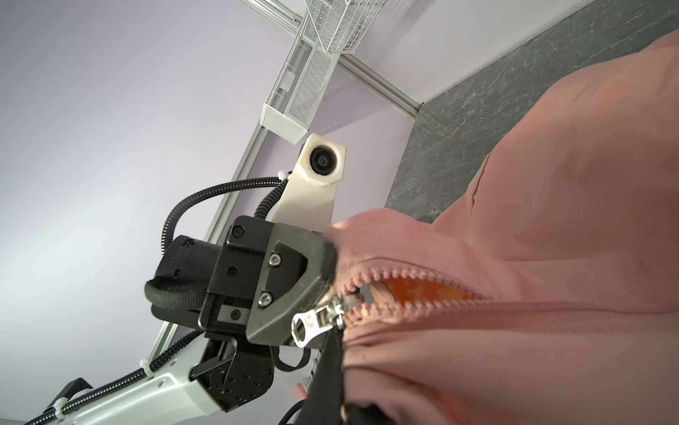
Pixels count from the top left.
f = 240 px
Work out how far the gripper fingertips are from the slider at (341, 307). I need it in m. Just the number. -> 0.018
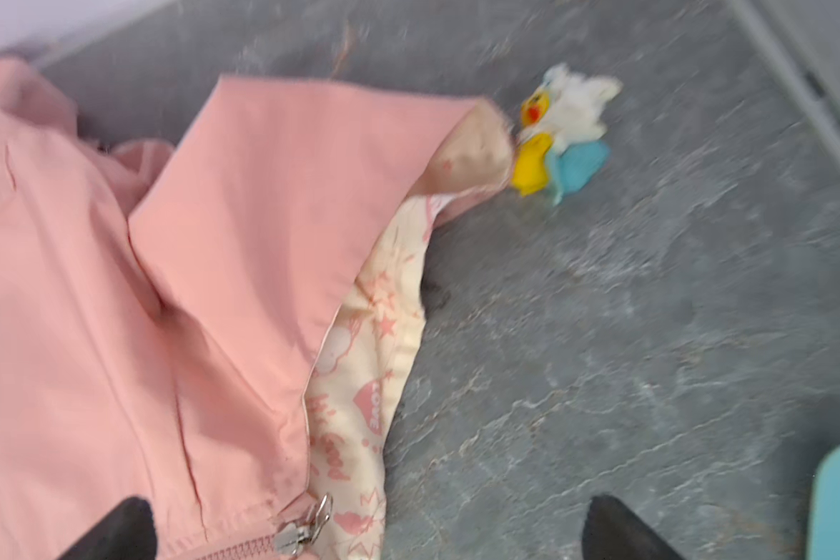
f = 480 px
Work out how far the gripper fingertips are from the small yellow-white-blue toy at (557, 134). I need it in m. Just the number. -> 0.215
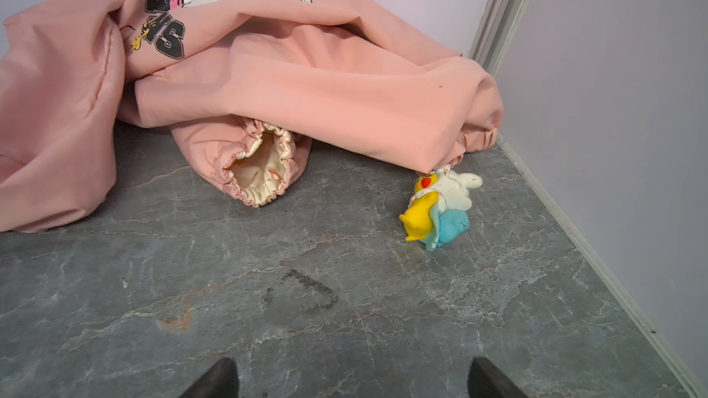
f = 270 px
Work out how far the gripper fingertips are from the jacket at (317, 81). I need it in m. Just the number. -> 0.187
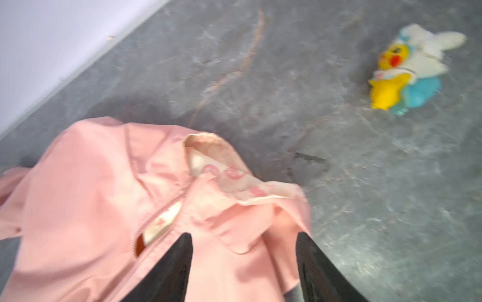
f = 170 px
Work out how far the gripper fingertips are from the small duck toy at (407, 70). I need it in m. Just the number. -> 0.178
